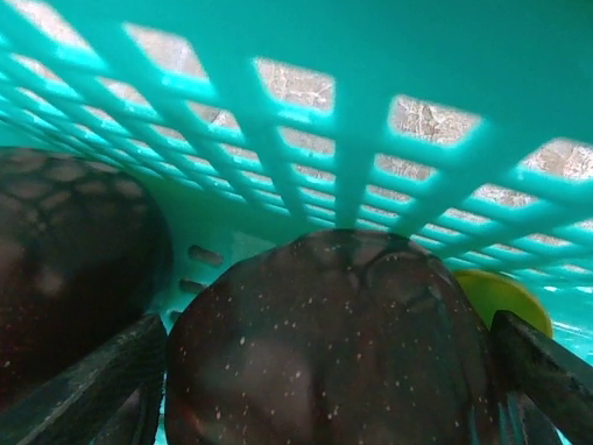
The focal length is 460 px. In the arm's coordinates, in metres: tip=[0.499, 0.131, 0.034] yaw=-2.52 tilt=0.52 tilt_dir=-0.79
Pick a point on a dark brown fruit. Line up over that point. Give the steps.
Dark brown fruit: pixel (326, 381)
Spot straight below the gripper: (327, 338)
Offset right in the image ≈ 0.002 m
Offset up in the image ≈ 0.001 m
Image right, in the arm's axes = (cos(yaw), sin(yaw)) = (cos(-2.52), sin(-2.52)) = (-0.813, -0.582)
Image up, in the arm's axes = (-sin(yaw), cos(yaw)) = (0.582, -0.813)
Move = offset right · image right + offset up · image up = 0.002 · (-0.813, -0.582) + 0.001 · (0.582, -0.813) = (-0.001, -0.002) m
New position = tip + move = (0.499, 0.131) + (-0.001, -0.002) = (0.498, 0.129) m
Length of the move = √((-0.001)² + (-0.002)²) = 0.002 m
Lined up before moving (within 0.02 m)? 0.002 < 0.02, so yes
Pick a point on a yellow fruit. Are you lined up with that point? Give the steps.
Yellow fruit: pixel (500, 294)
Spot straight below the gripper: (327, 338)
Offset right in the image ≈ 0.037 m
Offset up in the image ≈ 0.008 m
Image right, in the arm's axes = (cos(yaw), sin(yaw)) = (cos(-2.52), sin(-2.52)) = (-0.813, -0.582)
Image up, in the arm's axes = (-sin(yaw), cos(yaw)) = (0.582, -0.813)
Move = offset right · image right + offset up · image up = 0.037 · (-0.813, -0.582) + 0.008 · (0.582, -0.813) = (-0.025, -0.028) m
New position = tip + move = (0.499, 0.131) + (-0.025, -0.028) = (0.474, 0.103) m
Length of the move = √((-0.025)² + (-0.028)²) = 0.038 m
Lined up (within 0.02 m)? 0.038 ≥ 0.02, so no
